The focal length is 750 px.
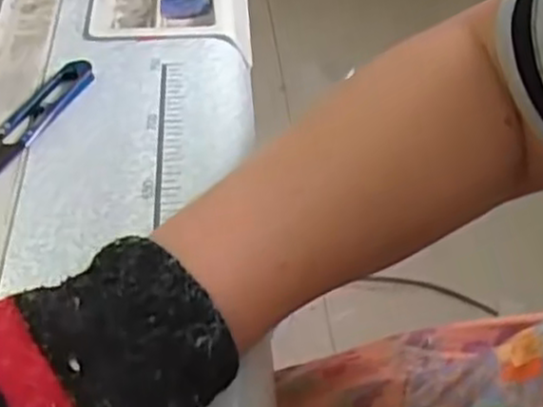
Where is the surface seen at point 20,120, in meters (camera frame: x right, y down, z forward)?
(-0.134, -0.045, 0.396)

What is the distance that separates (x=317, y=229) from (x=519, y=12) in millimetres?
134

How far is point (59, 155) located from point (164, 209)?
0.064 m

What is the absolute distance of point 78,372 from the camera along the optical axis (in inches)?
9.53

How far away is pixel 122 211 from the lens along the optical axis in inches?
14.27

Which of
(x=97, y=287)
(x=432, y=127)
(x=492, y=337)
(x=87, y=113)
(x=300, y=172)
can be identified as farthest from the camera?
(x=492, y=337)

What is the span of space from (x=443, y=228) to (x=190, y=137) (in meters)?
0.137

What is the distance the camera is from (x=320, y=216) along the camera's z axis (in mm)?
313

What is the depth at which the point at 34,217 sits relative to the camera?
35.4 cm

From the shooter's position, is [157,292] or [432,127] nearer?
[157,292]

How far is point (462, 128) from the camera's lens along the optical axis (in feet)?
1.113

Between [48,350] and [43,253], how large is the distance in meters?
0.107

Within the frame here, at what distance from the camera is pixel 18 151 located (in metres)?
0.382

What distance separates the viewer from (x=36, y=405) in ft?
0.760

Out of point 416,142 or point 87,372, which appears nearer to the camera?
point 87,372

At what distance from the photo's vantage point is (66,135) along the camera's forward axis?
0.393 metres

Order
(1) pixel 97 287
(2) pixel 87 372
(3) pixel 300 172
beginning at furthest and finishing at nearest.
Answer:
(3) pixel 300 172 → (1) pixel 97 287 → (2) pixel 87 372

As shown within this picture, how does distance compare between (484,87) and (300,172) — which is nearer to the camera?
(300,172)

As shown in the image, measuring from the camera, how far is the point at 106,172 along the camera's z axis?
377 millimetres

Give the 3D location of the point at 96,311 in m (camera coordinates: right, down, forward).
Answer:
(-0.061, 0.037, 0.259)

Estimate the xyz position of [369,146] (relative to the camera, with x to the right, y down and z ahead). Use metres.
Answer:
(0.042, -0.024, 0.326)

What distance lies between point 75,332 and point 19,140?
0.171m

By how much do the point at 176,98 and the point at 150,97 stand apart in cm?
1.4
